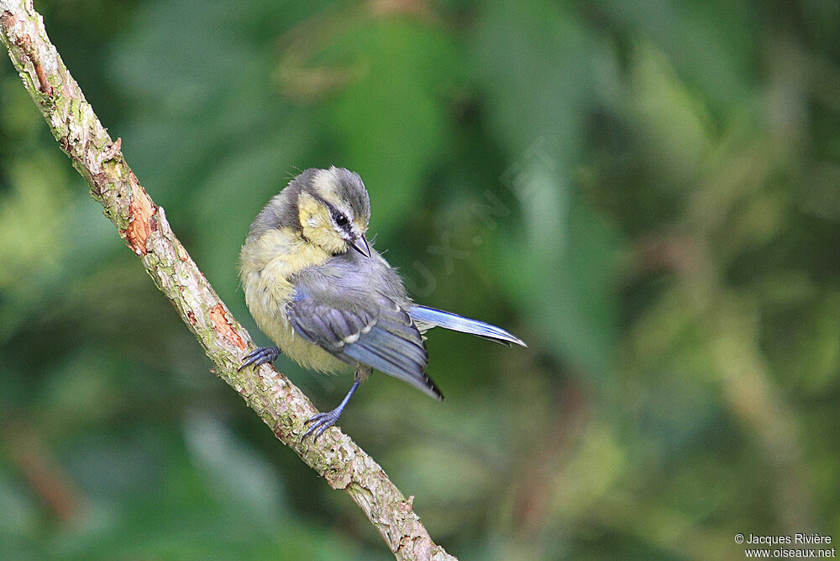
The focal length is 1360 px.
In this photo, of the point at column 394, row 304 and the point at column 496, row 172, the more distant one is the point at column 496, row 172.
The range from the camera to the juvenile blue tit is 34 cm.
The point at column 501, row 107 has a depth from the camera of 43 cm.
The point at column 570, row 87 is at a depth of 45 cm.
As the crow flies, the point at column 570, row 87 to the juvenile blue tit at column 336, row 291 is 14 cm.
